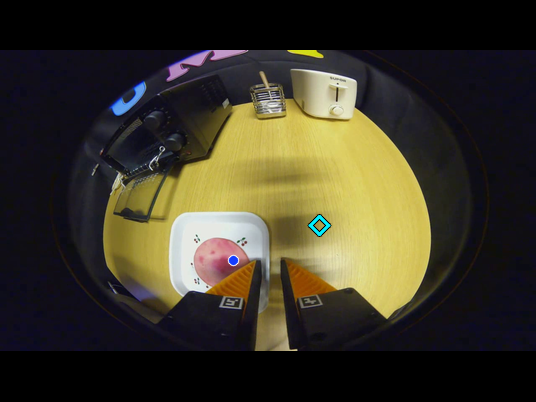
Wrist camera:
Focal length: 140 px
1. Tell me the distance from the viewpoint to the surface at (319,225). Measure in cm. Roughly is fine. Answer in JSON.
{"estimate_cm": 16}
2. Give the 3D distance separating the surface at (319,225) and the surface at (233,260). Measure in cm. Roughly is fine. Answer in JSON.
{"estimate_cm": 12}
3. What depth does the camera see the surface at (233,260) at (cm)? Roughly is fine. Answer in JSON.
{"estimate_cm": 15}
